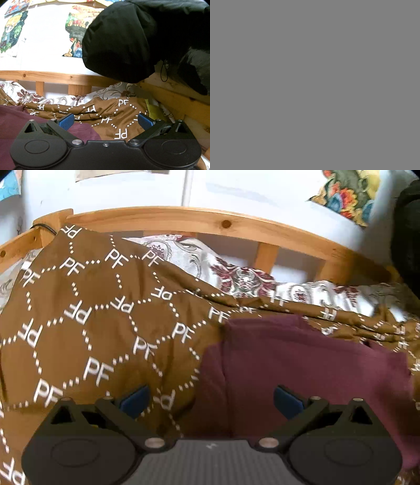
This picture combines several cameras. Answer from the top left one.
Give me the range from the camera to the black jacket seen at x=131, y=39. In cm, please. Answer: Around 20.0 centimetres
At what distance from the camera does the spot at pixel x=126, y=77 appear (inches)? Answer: Around 10.9 inches
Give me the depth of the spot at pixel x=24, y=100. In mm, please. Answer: Around 361 millimetres
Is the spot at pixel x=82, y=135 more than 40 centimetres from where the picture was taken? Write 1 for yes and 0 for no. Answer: 0
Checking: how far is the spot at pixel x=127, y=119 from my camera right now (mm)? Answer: Around 244 millimetres
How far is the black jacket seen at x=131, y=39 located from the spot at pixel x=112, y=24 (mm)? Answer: Around 61 millimetres
